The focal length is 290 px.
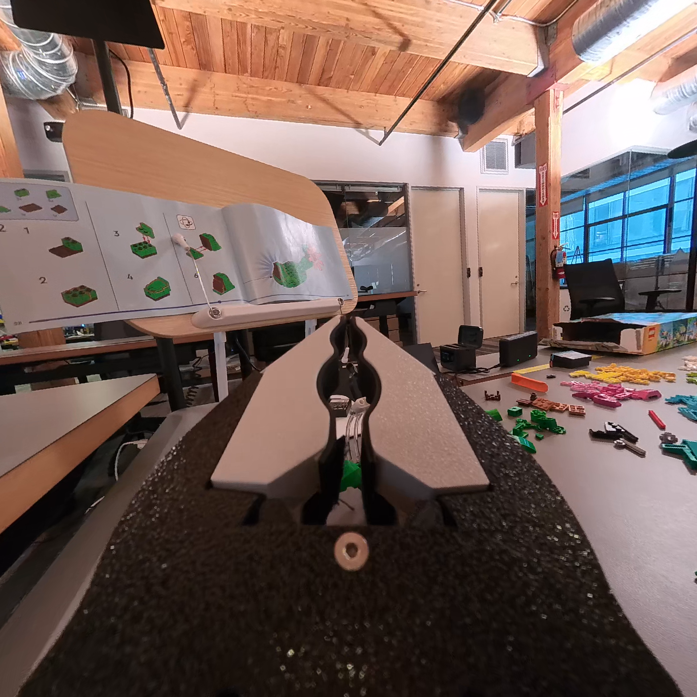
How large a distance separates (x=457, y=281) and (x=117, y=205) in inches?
194.46

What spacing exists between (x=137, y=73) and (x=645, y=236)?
7062mm

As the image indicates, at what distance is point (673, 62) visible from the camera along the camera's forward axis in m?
3.71

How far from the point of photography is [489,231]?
476.1 cm

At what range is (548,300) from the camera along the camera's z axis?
3.49m

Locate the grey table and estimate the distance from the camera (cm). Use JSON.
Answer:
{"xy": [603, 528], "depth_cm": 19.5}

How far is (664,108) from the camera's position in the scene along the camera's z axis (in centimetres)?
361.9

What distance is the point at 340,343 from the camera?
0.400 feet

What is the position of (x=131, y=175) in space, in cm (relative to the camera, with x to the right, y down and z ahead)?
(-21.6, -17.2, 29.2)

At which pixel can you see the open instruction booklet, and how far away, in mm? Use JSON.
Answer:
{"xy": [158, 256], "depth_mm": 288}

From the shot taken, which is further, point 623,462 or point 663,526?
point 623,462

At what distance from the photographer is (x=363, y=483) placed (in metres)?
0.21

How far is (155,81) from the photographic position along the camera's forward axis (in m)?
3.01

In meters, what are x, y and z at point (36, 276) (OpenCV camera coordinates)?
(-0.243, -0.056, 0.227)

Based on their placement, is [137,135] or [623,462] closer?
[623,462]

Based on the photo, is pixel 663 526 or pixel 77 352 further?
pixel 77 352

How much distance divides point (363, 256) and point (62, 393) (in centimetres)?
400.8

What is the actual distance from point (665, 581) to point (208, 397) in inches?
105.37

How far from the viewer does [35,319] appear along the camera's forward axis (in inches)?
8.72
